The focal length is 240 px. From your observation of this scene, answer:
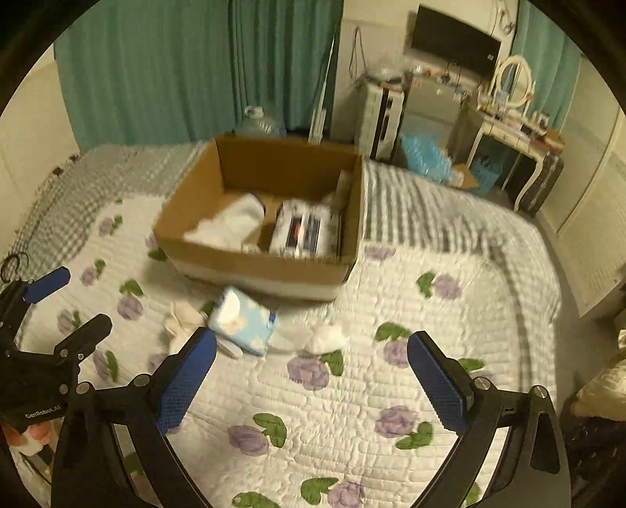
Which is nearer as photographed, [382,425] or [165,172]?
[382,425]

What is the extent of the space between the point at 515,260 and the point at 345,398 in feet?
1.102

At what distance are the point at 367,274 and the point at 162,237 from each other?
0.262 m

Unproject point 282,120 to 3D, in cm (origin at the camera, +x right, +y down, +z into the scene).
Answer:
(-27.3, -129.6, 191.5)

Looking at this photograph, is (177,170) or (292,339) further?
(177,170)

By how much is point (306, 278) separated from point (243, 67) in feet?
7.193

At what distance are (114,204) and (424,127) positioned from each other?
5.889 feet

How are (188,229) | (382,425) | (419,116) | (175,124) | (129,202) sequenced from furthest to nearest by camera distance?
(419,116) → (175,124) → (129,202) → (188,229) → (382,425)

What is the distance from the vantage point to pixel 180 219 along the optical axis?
0.264 m

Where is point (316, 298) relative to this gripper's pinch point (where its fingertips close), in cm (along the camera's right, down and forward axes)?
(0.4, 0.7, 15.8)

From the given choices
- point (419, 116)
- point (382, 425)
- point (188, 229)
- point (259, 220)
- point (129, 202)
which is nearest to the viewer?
point (382, 425)

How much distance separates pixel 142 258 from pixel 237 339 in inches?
8.81

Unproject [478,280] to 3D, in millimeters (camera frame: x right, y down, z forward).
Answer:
(252, 28, 303)

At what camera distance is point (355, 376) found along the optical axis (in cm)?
25.0

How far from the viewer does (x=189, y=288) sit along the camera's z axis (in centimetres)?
30.1

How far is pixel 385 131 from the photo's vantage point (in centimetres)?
147.8

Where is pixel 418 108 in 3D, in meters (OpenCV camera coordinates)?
(0.725, -1.057, 1.293)

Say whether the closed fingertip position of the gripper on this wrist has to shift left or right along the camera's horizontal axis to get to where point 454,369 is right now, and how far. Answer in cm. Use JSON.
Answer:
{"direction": "right", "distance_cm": 5.2}

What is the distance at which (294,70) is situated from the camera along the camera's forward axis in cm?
153.1

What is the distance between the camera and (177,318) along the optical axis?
0.777 feet

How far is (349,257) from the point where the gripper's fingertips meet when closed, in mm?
102

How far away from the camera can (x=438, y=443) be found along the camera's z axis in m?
0.183

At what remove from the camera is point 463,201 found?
0.428 meters

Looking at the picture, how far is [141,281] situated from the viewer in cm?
29.7

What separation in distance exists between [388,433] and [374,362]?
8.8 cm

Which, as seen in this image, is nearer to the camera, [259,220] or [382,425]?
[382,425]

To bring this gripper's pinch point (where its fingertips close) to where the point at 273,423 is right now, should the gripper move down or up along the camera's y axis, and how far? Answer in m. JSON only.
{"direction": "down", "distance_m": 0.135}
